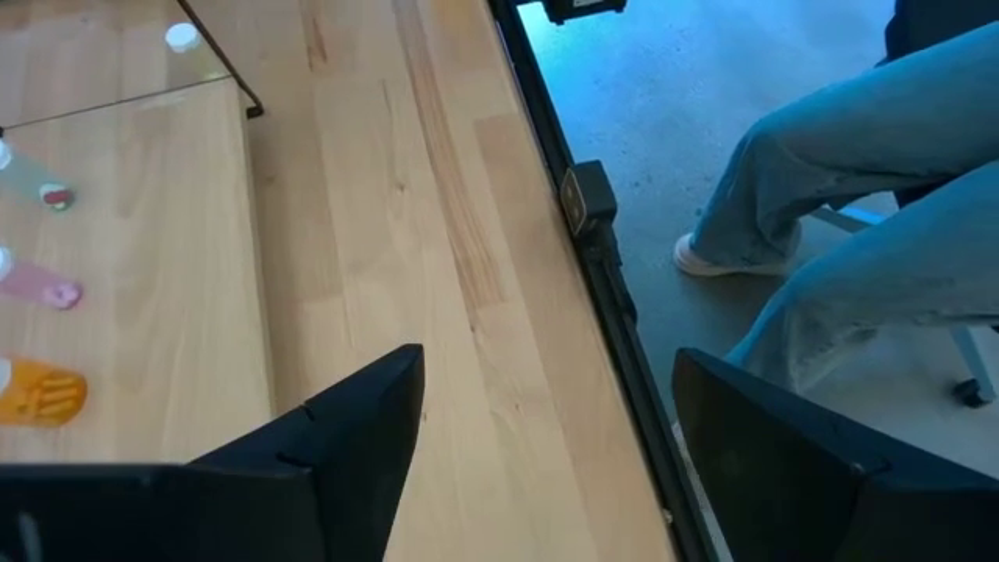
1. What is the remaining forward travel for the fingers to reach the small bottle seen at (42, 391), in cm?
17.6 cm
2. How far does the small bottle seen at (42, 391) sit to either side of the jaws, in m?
Left 0.301 m
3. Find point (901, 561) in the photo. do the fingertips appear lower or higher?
Higher
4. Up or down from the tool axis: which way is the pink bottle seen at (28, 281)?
Down
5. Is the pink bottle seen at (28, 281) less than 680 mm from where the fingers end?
Yes
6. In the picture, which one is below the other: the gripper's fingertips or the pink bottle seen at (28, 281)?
The gripper's fingertips
